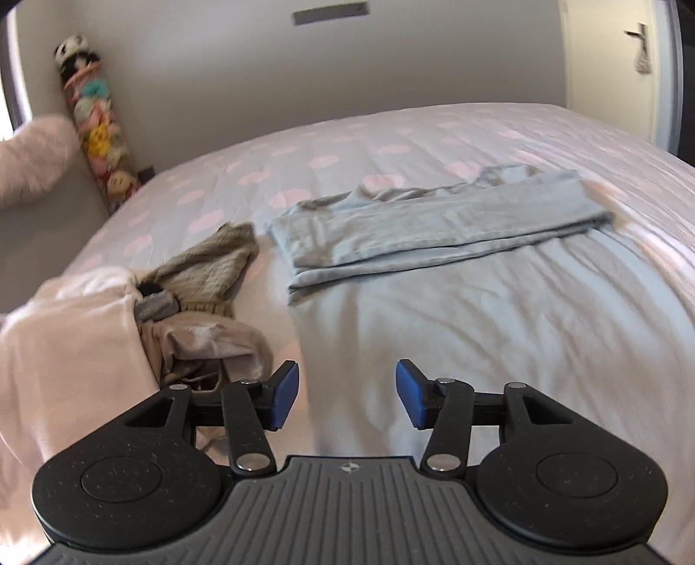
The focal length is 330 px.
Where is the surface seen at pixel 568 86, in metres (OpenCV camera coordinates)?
(1.694, -1.560, 1.676)

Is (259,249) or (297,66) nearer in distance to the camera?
(259,249)

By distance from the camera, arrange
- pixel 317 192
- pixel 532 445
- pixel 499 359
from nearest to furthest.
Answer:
1. pixel 532 445
2. pixel 499 359
3. pixel 317 192

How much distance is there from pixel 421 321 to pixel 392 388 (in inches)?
2.67

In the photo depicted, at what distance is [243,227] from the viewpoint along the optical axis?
38.4 cm

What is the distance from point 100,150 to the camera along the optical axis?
1345mm

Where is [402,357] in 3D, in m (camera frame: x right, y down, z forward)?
(0.042, 0.052, 0.244)

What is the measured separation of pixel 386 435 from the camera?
197mm

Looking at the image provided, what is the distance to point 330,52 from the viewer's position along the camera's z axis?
1.477 metres

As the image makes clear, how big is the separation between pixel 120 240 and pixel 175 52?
1.542 metres

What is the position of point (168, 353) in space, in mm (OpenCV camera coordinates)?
(-129, 45, 205)

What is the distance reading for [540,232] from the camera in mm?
329

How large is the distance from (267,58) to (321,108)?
1.468 ft

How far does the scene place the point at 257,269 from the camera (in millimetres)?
367

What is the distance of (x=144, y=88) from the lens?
1.369 meters

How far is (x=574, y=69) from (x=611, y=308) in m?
2.551

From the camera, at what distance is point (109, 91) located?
4.184 ft

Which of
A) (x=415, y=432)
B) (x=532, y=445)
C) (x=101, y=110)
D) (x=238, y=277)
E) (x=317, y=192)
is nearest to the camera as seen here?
(x=532, y=445)

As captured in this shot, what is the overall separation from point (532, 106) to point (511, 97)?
3.407ft

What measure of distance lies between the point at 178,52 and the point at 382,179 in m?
1.756

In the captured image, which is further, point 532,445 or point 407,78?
point 407,78

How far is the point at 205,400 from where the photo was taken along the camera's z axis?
0.086 m

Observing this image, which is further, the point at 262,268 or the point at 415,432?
the point at 262,268
